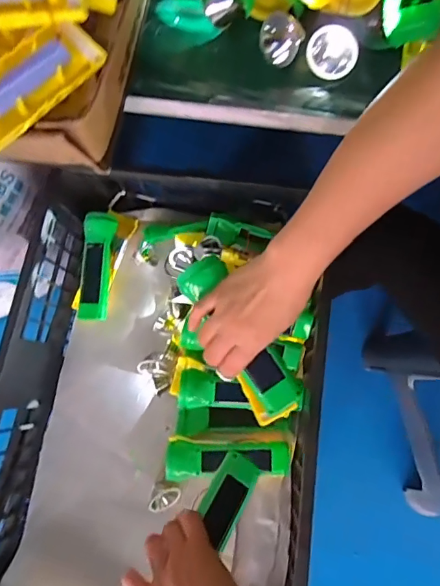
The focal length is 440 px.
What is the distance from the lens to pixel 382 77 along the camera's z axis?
0.438m

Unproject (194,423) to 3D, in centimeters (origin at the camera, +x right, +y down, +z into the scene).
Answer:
(-3.3, 18.4, 65.5)

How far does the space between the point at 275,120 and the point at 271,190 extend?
0.206m

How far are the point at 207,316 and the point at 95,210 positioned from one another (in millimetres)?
361

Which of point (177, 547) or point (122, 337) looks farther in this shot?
point (122, 337)

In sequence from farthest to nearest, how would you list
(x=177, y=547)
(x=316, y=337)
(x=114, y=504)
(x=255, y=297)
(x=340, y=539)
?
(x=340, y=539)
(x=114, y=504)
(x=316, y=337)
(x=177, y=547)
(x=255, y=297)

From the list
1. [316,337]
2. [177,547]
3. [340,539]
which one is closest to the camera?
[177,547]

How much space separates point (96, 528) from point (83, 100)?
57.5cm

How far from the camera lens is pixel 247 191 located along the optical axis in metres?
0.622

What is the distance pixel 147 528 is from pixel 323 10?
2.159ft

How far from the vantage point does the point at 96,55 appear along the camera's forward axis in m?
0.311

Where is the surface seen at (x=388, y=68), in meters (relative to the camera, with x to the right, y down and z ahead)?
(0.176, -0.236, 0.427)

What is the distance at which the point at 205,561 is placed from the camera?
41.3cm

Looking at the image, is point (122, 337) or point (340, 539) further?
point (340, 539)

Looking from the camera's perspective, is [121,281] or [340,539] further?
[340,539]

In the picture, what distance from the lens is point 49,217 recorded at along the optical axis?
0.613m

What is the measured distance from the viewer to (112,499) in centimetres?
66.2

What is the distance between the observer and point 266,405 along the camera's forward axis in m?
0.423

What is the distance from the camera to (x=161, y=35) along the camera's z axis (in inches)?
16.02

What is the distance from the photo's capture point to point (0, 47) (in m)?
0.316

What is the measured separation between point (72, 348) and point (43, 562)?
0.926 feet

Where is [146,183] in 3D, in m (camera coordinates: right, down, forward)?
(-0.104, -0.162, 0.632)

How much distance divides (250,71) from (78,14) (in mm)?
166
